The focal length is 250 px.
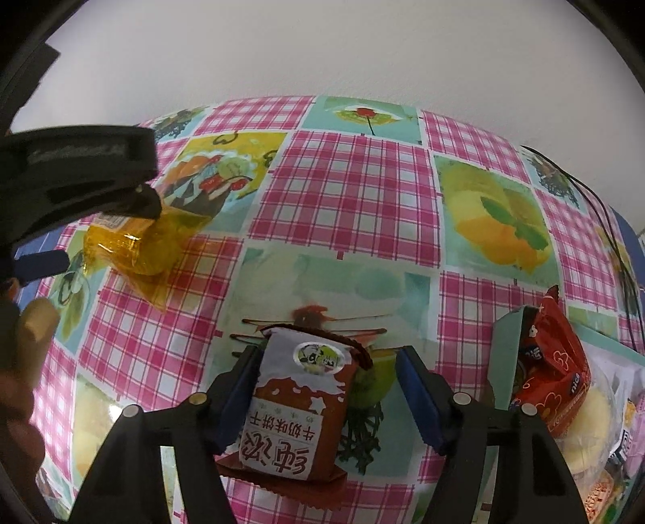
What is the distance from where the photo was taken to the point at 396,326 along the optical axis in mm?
128

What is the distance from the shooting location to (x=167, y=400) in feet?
0.359

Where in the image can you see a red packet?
(552, 363)

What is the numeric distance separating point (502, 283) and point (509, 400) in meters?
0.083

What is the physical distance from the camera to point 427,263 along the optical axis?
141 mm

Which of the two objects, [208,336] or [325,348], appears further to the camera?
[208,336]

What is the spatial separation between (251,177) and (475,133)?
244mm

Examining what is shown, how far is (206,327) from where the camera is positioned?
0.129 meters

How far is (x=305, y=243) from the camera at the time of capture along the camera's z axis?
0.148m

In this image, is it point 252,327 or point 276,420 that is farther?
point 252,327

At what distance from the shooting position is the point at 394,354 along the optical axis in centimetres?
12.2

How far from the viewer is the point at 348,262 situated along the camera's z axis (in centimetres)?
14.3

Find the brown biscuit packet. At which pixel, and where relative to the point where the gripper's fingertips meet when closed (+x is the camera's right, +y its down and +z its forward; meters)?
(298, 411), offset (-0.011, 0.009, -0.048)

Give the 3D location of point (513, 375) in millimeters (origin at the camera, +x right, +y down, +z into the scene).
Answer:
(85, 42, 84)

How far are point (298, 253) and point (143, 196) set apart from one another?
0.095m

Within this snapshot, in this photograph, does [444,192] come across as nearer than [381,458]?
No

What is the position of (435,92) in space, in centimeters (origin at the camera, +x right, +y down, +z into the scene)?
(12.5, -22.2, 20.3)

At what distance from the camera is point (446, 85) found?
19.2 centimetres

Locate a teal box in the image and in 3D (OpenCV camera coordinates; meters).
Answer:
[506,347], at (0.091, 0.032, 0.099)

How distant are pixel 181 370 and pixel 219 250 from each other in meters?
0.079
